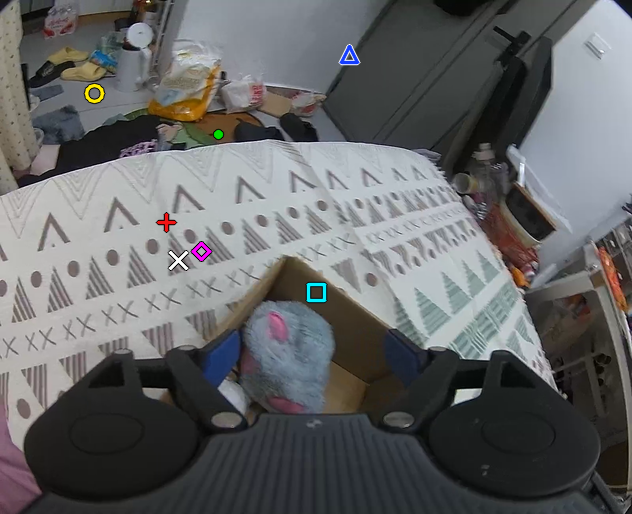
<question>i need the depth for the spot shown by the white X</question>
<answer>281 millimetres.</answer>
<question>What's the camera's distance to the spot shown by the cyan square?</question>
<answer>245 millimetres.</answer>
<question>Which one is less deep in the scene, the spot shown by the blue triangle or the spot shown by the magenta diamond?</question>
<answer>The spot shown by the magenta diamond.</answer>
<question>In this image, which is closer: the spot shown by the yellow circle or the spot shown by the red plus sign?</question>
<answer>The spot shown by the red plus sign.</answer>
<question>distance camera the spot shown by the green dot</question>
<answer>1021 millimetres.</answer>
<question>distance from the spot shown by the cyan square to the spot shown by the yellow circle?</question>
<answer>1333 millimetres.</answer>
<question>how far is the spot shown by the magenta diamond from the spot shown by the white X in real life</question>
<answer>28 millimetres.</answer>
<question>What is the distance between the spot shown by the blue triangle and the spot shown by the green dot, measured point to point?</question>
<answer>874 millimetres.</answer>
